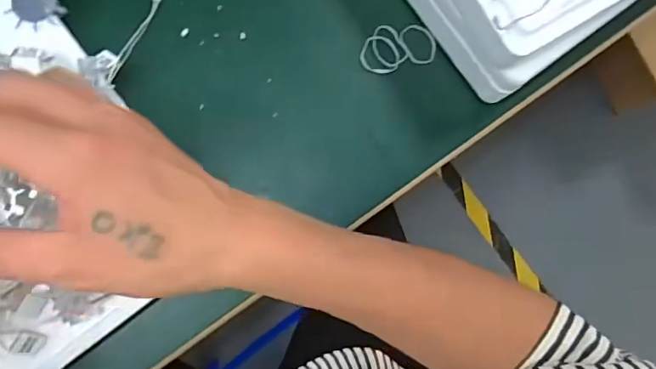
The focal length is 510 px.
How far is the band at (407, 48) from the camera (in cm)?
39.7
